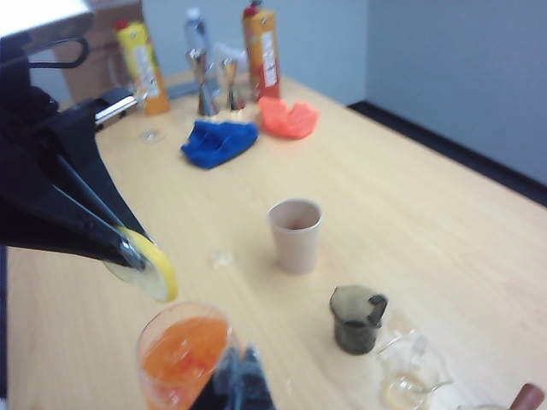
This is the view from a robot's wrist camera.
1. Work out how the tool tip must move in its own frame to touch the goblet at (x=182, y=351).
left: 6.2 centimetres; down: 15.4 centimetres; forward: 11.9 centimetres
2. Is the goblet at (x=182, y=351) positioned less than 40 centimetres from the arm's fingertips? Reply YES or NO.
YES
